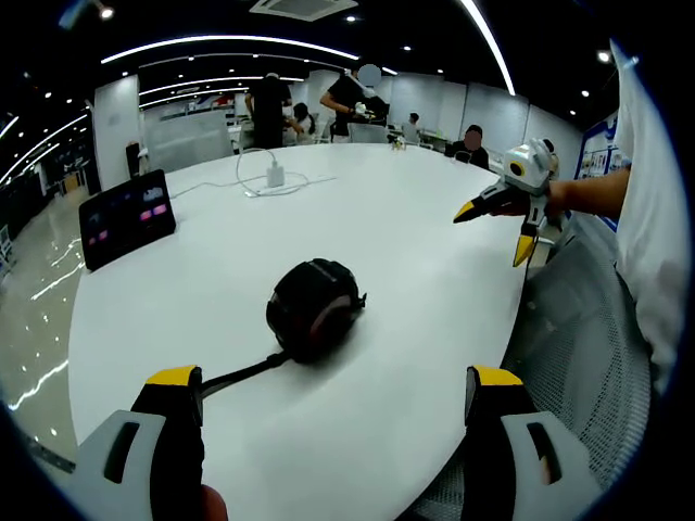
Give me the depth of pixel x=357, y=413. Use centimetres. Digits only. 17.4
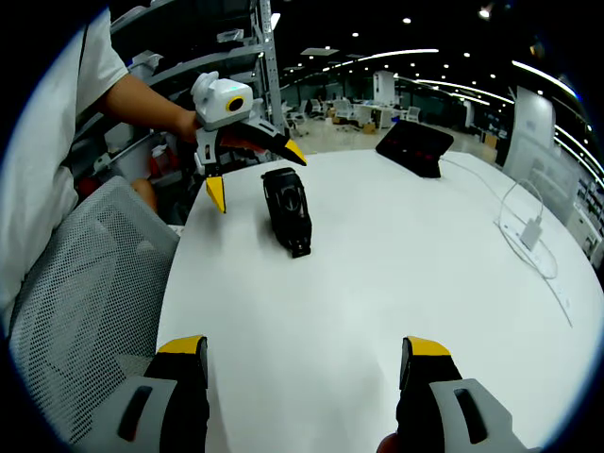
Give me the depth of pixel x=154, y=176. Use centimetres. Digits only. 90.4
